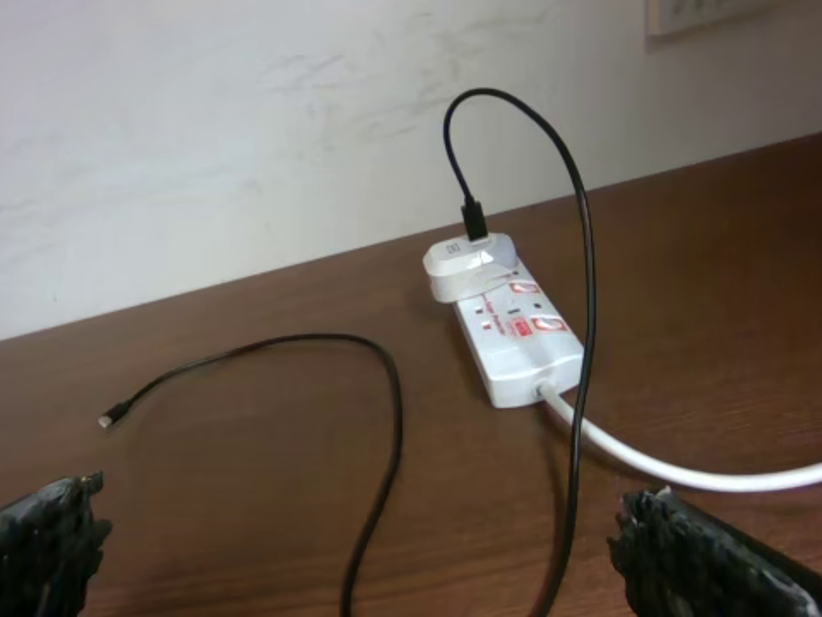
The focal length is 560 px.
[INFO] the white adapter at pixel (528, 350) lateral position vs fingertips: Right 105 millimetres.
[INFO] forward distance from fingertips along the tool axis to the white adapter at pixel (528, 350): 241 millimetres.
